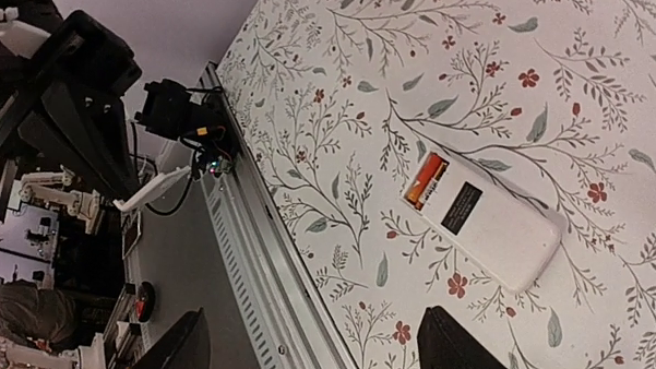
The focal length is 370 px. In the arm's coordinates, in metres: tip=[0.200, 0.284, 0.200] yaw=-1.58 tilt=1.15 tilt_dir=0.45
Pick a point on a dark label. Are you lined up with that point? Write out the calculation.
Dark label: at (463, 205)
Spot straight below the gripper: (512, 311)
Offset right in the picture ≈ -0.019 m
Offset up in the picture ≈ 0.082 m
Picture right, in the arm's axes = (cos(yaw), sin(yaw)) = (cos(-1.58), sin(-1.58)) = (-0.009, -1.000)
Picture up, in the arm's axes = (-sin(yaw), cos(yaw)) = (1.000, -0.009)
Move = offset right × picture right + offset up × picture up = -0.019 × (-0.009, -1.000) + 0.082 × (1.000, -0.009) = (0.082, 0.018) m
Goal = tip + move = (0.200, 0.284) + (0.082, 0.018) = (0.282, 0.302) m
Distance to move = √(0.082² + 0.018²) = 0.084 m
Lined up (within 0.02 m)? 0.084 ≥ 0.02, so no
